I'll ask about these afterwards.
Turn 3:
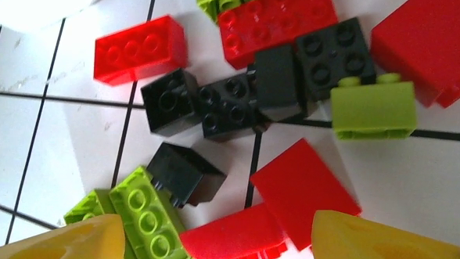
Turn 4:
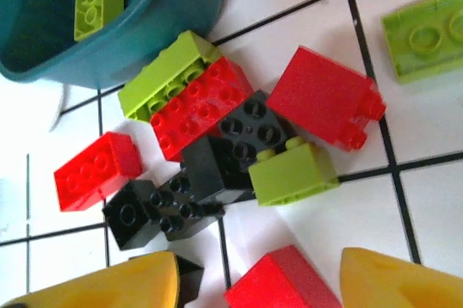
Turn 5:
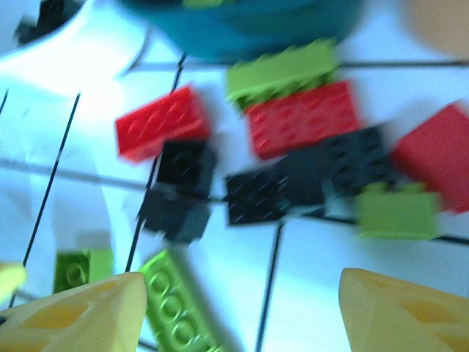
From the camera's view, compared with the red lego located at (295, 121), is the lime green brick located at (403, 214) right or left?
right
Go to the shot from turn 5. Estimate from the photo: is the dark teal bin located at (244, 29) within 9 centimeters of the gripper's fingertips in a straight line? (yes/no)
no
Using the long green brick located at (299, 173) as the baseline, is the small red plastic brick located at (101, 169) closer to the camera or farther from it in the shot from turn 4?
farther
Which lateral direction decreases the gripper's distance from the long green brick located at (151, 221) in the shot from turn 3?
left
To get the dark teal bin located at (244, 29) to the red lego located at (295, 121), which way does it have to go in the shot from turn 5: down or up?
down
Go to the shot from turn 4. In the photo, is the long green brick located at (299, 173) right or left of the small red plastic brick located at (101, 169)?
right
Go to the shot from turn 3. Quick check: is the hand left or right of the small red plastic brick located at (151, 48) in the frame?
right
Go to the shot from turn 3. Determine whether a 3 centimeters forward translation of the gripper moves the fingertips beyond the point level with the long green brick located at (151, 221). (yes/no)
no
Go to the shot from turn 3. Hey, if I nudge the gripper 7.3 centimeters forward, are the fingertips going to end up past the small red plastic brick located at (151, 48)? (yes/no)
no
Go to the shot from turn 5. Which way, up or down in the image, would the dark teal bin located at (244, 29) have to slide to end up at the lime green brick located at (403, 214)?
down
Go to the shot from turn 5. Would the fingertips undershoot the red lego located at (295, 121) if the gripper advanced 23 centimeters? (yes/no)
no
